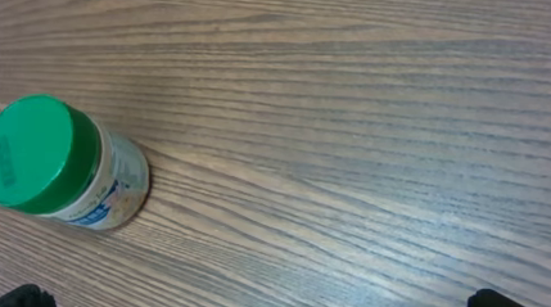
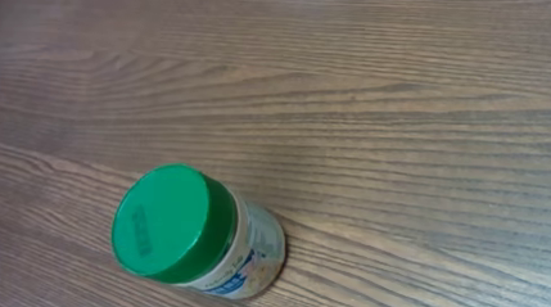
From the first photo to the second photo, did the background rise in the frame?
no
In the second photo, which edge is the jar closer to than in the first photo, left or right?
right
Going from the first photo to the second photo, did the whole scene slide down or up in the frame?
down
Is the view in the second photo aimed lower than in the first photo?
no
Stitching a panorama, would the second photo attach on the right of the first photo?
no
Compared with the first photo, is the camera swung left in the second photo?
yes
